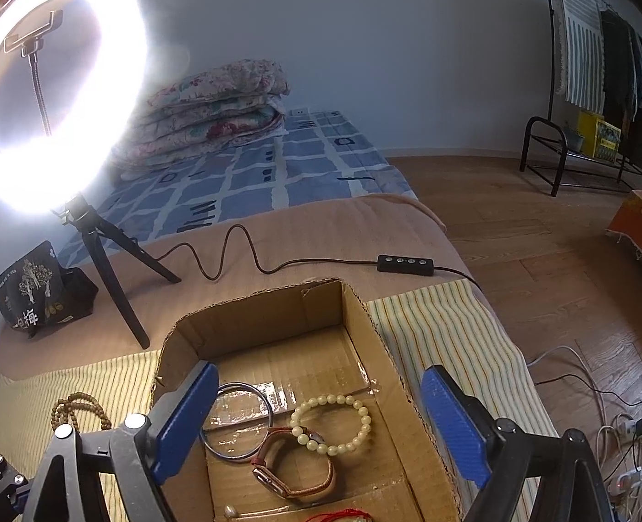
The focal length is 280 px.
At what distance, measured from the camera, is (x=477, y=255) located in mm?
837

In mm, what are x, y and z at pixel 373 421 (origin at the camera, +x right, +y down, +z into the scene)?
(43, 129, 199)

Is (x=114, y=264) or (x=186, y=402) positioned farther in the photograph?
(x=114, y=264)

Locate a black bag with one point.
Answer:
(40, 288)

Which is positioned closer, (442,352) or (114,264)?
(442,352)

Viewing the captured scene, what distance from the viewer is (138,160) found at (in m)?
0.888

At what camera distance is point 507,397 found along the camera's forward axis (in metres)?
0.196

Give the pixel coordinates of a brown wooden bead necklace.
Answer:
(81,401)

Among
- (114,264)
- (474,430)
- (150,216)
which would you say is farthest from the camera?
(150,216)

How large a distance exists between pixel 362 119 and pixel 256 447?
1.567 m

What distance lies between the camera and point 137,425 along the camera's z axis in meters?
0.061

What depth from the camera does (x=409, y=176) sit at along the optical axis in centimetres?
133.1

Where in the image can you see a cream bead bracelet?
(329, 398)

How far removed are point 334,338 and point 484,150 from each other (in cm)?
184.1

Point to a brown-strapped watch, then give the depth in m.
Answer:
[292, 485], 0.163 m

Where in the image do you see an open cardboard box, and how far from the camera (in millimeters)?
(361, 320), 223 millimeters

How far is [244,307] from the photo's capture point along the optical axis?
0.794 feet

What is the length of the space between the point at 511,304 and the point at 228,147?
1084 mm

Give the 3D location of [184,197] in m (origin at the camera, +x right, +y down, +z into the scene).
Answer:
(-0.350, -0.170, 0.658)

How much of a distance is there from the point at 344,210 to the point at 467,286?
238mm

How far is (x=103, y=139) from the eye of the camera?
0.653ft

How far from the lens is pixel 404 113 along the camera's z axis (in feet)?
4.584

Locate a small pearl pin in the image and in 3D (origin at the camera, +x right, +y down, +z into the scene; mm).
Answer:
(230,511), at (-69, 189, 144)
